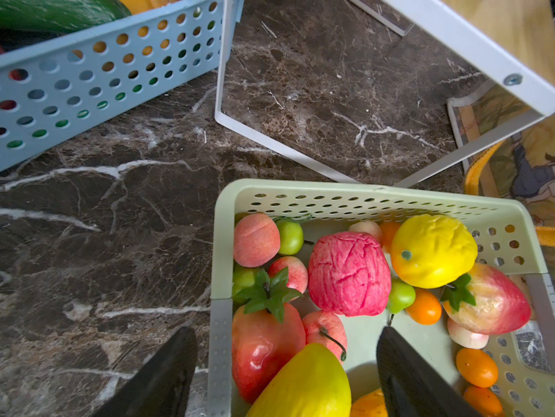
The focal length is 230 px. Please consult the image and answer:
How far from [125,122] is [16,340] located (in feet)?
0.548

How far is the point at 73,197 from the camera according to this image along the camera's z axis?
0.189m

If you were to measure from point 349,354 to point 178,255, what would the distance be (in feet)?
0.576

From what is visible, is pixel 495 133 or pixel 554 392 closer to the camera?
pixel 495 133

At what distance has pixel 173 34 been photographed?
0.181m

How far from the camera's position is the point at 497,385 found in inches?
8.97

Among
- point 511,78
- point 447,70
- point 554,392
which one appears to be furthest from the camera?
point 447,70

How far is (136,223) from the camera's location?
0.197m

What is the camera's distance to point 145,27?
163 mm

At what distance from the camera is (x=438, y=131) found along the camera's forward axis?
13.39 inches

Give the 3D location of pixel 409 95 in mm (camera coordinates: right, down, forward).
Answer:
(197, -157, 340)

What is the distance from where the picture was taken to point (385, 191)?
0.569ft

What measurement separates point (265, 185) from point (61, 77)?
0.142 meters

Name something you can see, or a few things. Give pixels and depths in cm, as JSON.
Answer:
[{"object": "red fruit", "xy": [261, 346], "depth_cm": 15.3}, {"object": "green basket", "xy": [352, 202], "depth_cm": 18.7}]

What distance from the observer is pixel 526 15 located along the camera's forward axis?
138 mm

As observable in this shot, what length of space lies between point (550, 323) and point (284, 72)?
352 millimetres

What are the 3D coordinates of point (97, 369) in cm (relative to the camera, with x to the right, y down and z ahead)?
(-12.6, 10.6, 16.7)

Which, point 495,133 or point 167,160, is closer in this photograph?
point 495,133
